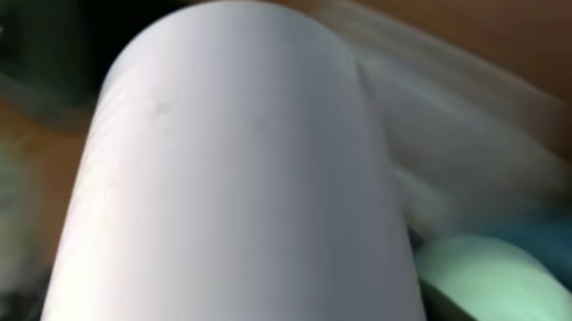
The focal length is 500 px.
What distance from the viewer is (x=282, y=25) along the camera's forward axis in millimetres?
100

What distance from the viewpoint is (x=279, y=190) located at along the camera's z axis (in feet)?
0.24

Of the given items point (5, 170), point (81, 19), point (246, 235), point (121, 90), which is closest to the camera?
point (246, 235)

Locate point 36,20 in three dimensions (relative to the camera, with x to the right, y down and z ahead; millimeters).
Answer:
(-89, -50, 167)

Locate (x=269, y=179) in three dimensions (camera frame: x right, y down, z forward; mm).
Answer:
(-3, 3, 74)

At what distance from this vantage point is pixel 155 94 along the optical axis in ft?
0.28

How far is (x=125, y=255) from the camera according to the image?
6.7 cm

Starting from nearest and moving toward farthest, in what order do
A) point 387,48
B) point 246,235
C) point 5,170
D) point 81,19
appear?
point 246,235
point 81,19
point 387,48
point 5,170

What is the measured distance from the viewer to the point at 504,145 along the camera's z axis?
1.718 ft

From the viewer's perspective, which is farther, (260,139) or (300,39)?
(300,39)

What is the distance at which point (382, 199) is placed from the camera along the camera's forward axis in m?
0.09

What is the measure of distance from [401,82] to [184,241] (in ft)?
1.96

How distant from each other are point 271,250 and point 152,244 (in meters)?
0.02

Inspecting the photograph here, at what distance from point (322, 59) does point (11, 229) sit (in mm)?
1200

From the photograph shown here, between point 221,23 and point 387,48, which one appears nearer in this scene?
point 221,23

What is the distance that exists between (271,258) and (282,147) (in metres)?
0.02

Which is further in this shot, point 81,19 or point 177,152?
point 81,19

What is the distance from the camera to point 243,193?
0.07 metres

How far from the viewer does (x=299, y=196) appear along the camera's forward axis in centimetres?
7.4

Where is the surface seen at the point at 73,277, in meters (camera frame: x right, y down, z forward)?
(-0.031, 0.017, 0.070)

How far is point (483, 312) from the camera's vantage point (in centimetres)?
43.8

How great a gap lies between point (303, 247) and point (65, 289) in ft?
0.11

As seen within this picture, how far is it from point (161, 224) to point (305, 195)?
2.1 cm
